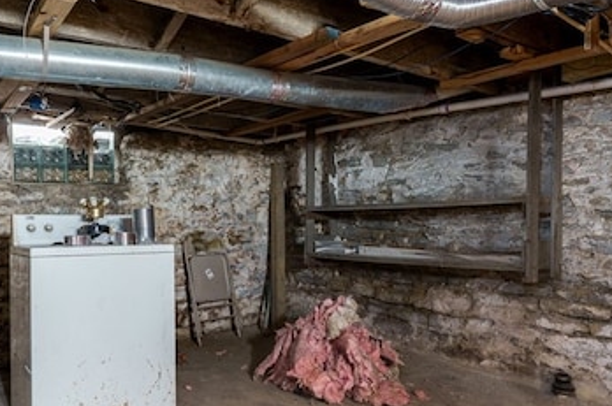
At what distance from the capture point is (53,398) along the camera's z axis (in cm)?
212

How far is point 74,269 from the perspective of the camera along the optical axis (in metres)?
2.19

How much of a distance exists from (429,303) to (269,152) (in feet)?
6.91

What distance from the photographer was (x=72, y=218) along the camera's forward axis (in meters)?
2.74

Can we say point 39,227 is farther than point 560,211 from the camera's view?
No

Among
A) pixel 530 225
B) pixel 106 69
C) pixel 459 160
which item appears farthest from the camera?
pixel 459 160

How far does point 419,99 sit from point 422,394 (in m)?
1.83

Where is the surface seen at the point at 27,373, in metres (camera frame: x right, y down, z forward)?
(-1.39, 0.85, 2.15)

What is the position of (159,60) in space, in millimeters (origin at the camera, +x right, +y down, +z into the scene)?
(-670, -640, 2090)

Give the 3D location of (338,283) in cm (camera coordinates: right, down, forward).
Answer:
(25, 72, 426)

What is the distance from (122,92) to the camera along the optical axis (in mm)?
3126

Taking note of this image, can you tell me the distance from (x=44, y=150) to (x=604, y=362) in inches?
155

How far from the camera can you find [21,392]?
224 centimetres

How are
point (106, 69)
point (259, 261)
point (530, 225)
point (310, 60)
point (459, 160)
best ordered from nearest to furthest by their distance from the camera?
point (106, 69) < point (310, 60) < point (530, 225) < point (459, 160) < point (259, 261)

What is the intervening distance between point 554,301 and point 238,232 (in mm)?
2586

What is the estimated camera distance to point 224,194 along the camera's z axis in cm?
447

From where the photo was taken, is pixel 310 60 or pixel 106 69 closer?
pixel 106 69

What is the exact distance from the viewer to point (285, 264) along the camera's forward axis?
4.68 meters

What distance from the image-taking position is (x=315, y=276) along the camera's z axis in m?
4.45

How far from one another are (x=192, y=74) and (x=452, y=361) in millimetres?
2710

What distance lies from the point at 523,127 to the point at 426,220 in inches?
34.8

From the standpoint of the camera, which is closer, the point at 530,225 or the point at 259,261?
the point at 530,225

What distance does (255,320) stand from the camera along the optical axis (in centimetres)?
469
